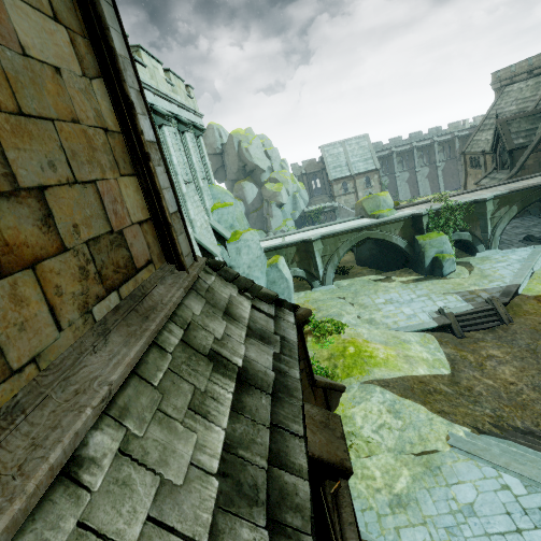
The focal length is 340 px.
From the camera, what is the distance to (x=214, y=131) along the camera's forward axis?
61.4 metres

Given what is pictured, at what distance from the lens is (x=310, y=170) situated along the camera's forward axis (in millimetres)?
63670

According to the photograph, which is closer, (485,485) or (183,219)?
(183,219)

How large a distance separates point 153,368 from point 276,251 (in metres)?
27.9

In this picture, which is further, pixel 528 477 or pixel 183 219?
pixel 528 477

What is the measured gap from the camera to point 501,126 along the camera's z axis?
35339 mm

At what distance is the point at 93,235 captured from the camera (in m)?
2.93

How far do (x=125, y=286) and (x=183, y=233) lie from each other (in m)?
1.64

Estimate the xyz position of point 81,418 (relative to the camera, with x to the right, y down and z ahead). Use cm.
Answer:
(-110, 86, 202)

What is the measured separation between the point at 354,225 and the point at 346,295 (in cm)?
613

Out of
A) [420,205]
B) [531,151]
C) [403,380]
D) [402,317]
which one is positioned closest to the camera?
[403,380]

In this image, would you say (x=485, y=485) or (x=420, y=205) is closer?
(x=485, y=485)

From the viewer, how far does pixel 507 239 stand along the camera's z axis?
3183cm

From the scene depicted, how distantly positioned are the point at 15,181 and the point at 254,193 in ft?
196

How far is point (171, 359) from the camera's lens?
299 cm

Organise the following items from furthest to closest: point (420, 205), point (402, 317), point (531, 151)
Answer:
point (531, 151)
point (420, 205)
point (402, 317)

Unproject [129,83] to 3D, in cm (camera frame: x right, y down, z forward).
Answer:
(-168, -223, 401)

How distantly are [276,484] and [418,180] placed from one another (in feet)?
225

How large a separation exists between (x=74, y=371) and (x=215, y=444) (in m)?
1.12

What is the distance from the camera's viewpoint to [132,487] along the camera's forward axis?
1.96m

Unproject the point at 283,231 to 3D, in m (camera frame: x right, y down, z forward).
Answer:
(2.16, -6.67, 57.88)

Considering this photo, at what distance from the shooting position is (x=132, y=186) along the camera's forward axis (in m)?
3.87

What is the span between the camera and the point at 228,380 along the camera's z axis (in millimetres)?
3310
